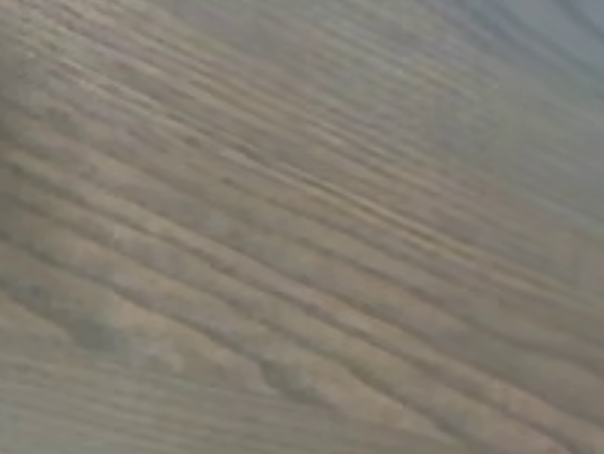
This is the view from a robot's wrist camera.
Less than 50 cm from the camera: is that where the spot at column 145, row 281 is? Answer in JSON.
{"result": true}
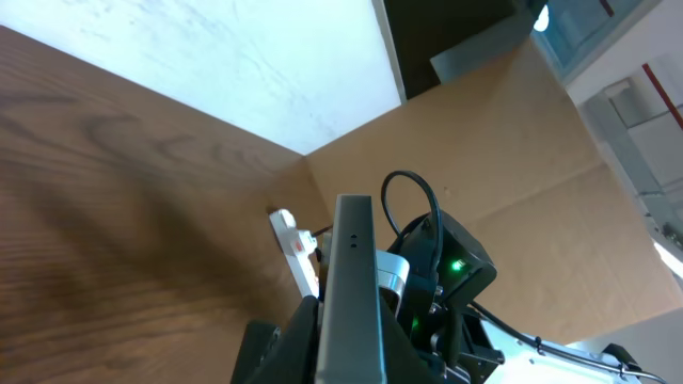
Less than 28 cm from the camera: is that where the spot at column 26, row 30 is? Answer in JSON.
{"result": false}
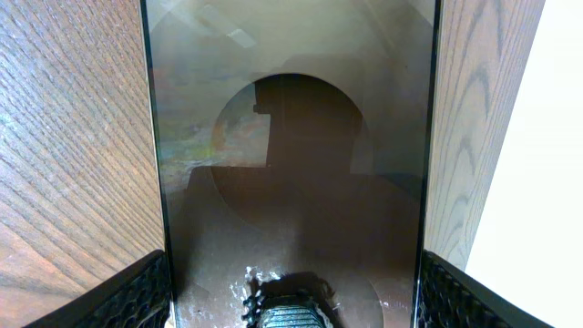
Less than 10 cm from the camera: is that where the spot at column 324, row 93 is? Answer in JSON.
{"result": true}
